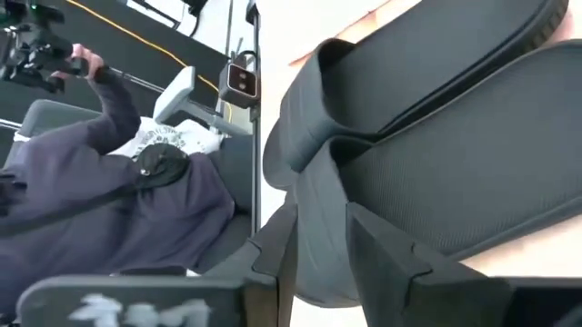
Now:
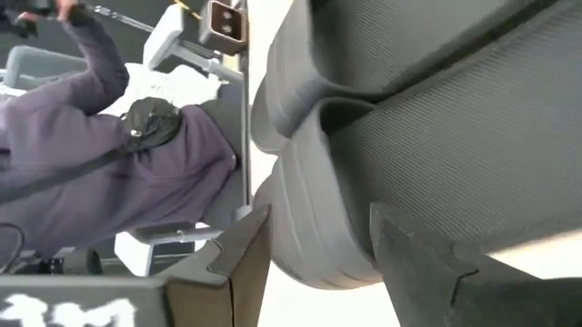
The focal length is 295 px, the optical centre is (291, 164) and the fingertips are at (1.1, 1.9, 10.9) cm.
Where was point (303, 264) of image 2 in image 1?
[317, 282]
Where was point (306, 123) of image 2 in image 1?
[318, 157]
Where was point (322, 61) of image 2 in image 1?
[330, 107]
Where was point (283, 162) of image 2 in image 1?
[296, 190]
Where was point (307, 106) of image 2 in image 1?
[318, 144]
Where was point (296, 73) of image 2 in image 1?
[309, 115]
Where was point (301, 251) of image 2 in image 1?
[316, 269]
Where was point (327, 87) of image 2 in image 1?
[335, 127]
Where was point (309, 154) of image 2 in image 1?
[322, 181]
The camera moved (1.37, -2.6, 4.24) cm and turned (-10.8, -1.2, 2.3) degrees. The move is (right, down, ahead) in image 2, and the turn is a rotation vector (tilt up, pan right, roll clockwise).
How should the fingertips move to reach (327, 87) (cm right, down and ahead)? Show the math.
Match in image 1: (335, 127)
Lens distortion: small
With the camera's turn undone = (335, 127) rotated by (10.8, 1.2, -2.3) degrees = (341, 66)
Disparity in y = 66 - 87 = -21 px
Pixels from centre = 66 - 164 = -98 px
Depth = (focal length * move down - pixels from centre * move ahead) / disparity = (295 * (-2.6) - (-98) * 4.24) / (-21) = (-767 - (-415.52)) / (-21) = -351.48 / (-21) = 16.7 cm
Right of the camera = (x - centre x) * depth / focal length = (327 - 291) * 16.7 / 295 = 2.0 cm
Down from the camera = (y - centre y) * depth / focal length = (87 - 164) * 16.7 / 295 = -4.4 cm
From the fingertips = (right, down, depth) - fingertips = (2.0, -4.4, 16.7) - (1.1, 1.9, 10.9) = (0.9, -6.3, 5.8) cm
Between the fingers? no
